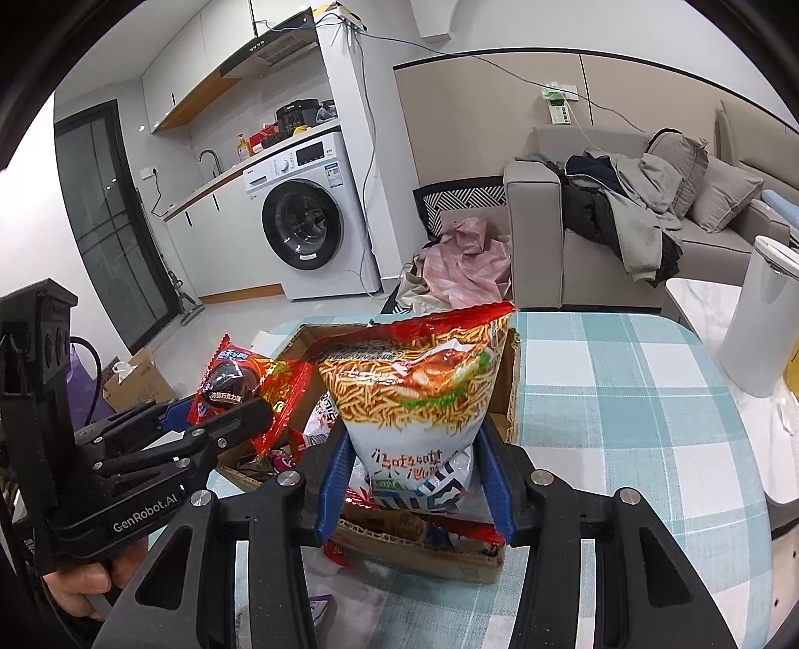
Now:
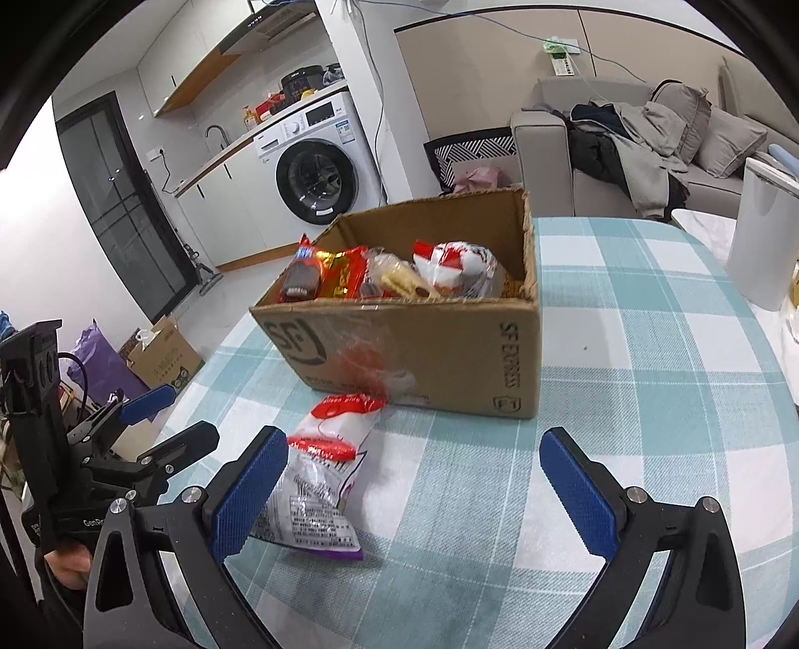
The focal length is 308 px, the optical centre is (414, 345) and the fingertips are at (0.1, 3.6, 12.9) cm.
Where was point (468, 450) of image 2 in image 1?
[427, 608]
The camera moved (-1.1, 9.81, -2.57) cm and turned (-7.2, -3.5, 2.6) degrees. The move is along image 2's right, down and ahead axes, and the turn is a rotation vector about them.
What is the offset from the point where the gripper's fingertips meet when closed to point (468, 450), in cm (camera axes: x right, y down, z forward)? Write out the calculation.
In image 1: (427, 608)
Lens distortion: too large to triangulate
Estimated depth ≈ 21.9 cm
Right of the camera ≈ 4.1 cm
Down from the camera ≈ 7.9 cm
From the fingertips = (right, down, depth) - fingertips = (4.1, 7.9, 21.9) - (0.1, 3.6, 12.9) = (4.0, 4.3, 9.0) cm
Would closing now pinch that exact spot? no
